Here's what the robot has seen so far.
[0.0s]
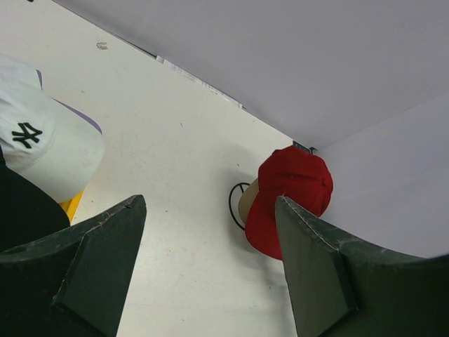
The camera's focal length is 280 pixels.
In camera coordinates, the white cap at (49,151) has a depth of 16.2 in.
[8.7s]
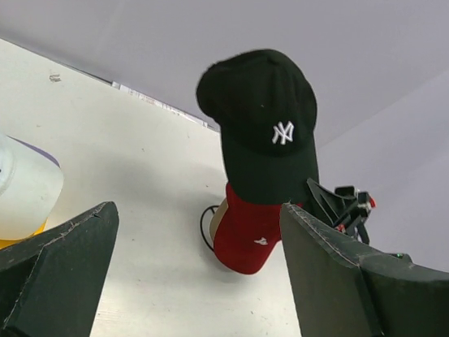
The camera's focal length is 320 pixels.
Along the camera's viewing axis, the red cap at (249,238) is 27.8 in out.
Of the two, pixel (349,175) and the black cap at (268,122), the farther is pixel (349,175).
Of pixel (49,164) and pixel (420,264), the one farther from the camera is pixel (420,264).
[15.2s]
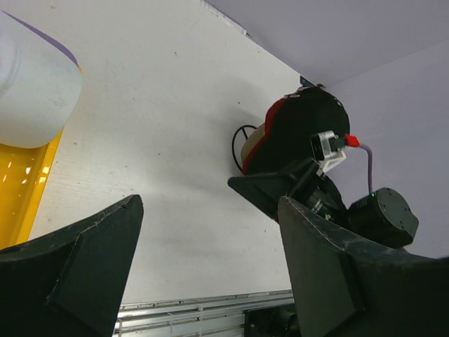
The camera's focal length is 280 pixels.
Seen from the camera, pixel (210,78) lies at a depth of 27.0 in.
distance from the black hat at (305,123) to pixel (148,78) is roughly 13.2 in
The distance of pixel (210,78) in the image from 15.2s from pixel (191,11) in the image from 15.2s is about 6.8 in.
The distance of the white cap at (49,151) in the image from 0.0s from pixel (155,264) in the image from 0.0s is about 11.6 in.
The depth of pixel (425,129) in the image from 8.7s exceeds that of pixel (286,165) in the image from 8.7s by 16.9 in.
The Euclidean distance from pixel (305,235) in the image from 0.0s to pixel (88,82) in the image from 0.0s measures 25.4 in.
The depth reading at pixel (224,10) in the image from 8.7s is 28.7 in.
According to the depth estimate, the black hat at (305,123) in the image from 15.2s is 21.1 in from the camera.
